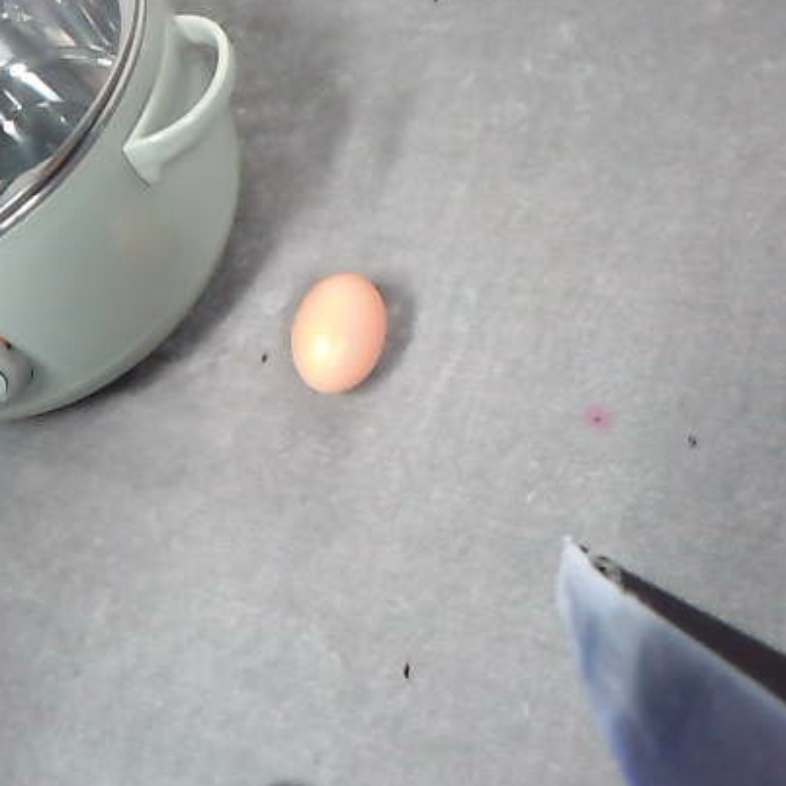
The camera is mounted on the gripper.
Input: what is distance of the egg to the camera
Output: about 0.388 m
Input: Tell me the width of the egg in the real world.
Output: about 0.044 m
